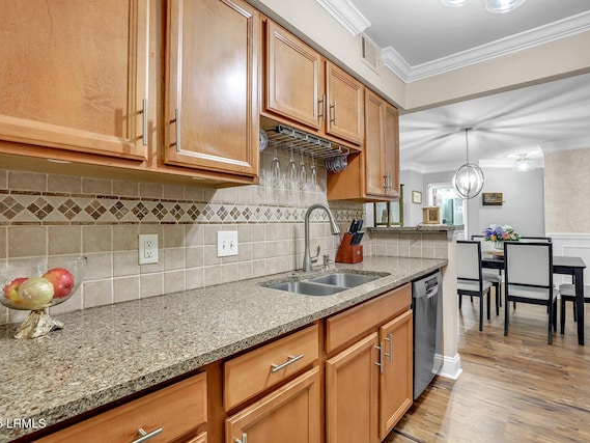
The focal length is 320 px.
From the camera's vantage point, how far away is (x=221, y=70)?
120 cm

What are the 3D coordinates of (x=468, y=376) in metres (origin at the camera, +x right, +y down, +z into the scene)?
(1.30, 1.16, 2.38)

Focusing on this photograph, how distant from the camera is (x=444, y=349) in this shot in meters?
2.38

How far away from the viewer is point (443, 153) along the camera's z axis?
578cm

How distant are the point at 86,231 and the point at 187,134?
1.60ft

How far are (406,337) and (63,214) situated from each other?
5.56ft

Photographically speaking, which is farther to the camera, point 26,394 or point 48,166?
point 48,166

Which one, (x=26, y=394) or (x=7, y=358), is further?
(x=7, y=358)

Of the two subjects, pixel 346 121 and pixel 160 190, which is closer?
pixel 160 190

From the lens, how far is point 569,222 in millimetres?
4902

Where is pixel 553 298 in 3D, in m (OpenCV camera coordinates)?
(2.54, 0.75, 3.12)

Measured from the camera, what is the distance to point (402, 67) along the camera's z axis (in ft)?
8.29

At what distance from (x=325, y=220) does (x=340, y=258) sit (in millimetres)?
298

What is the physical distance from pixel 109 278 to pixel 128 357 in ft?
1.81

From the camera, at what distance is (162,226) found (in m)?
1.32

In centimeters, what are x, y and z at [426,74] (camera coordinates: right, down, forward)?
(107, -120, 259)

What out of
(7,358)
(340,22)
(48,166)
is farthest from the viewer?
(340,22)

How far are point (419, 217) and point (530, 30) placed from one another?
17.6ft

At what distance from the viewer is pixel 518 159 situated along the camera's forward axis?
5633mm

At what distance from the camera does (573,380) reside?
7.54 ft

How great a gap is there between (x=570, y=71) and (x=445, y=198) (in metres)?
5.47

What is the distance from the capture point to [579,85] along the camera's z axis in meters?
2.95

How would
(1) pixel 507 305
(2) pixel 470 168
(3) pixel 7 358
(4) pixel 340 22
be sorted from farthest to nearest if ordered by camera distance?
(2) pixel 470 168
(1) pixel 507 305
(4) pixel 340 22
(3) pixel 7 358
